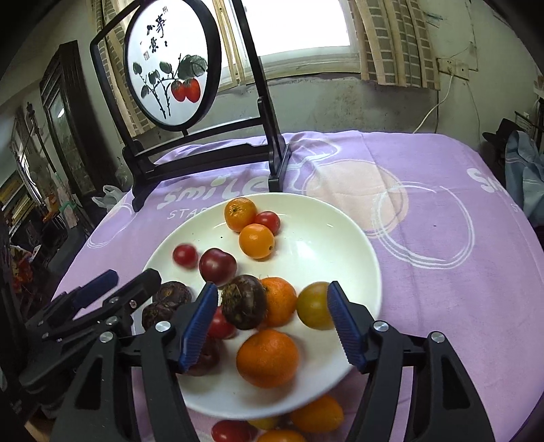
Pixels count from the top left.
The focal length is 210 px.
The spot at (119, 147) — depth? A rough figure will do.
Around 110 centimetres.
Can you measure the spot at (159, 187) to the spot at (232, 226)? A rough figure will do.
My estimate is 34 centimetres.
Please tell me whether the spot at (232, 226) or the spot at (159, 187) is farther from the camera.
The spot at (159, 187) lies farther out.
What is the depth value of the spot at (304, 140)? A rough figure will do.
Around 43 centimetres.
